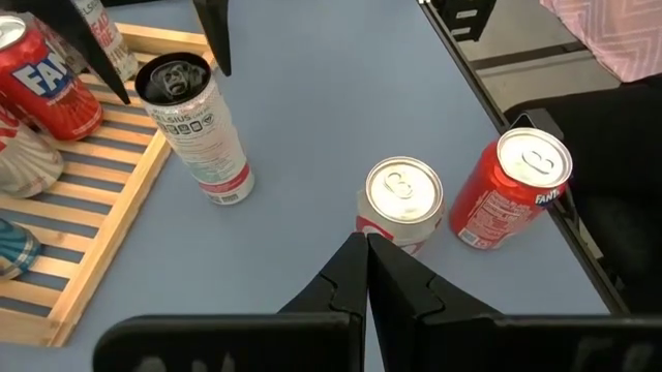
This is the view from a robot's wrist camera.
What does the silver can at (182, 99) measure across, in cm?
5.1 cm
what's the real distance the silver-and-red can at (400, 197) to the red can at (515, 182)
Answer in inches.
3.6 in
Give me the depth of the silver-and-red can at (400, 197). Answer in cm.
23.4 cm
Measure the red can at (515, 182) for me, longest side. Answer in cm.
12.2 cm
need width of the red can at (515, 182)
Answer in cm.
6.2 cm
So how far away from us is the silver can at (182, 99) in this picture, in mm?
236 mm
